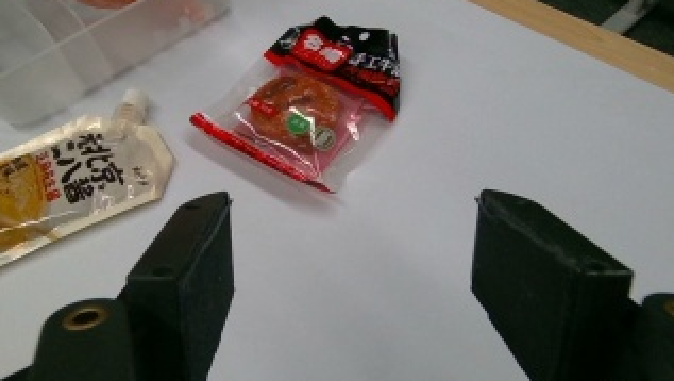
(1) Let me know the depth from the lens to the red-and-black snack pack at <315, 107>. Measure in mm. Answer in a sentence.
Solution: From the lens, the red-and-black snack pack at <315, 107> is about 313mm away.
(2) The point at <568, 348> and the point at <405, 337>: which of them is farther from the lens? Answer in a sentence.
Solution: Of the point at <568, 348> and the point at <405, 337>, the more distant from the viewpoint is the point at <405, 337>.
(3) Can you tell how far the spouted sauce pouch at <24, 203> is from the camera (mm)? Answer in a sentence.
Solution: The photo places the spouted sauce pouch at <24, 203> at a depth of 270mm.
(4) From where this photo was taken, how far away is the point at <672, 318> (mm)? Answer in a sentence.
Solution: Along the camera's viewing axis, the point at <672, 318> is 67mm out.
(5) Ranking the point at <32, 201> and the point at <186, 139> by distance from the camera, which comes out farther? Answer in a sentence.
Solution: Of the point at <32, 201> and the point at <186, 139>, the one sitting further away is the point at <186, 139>.
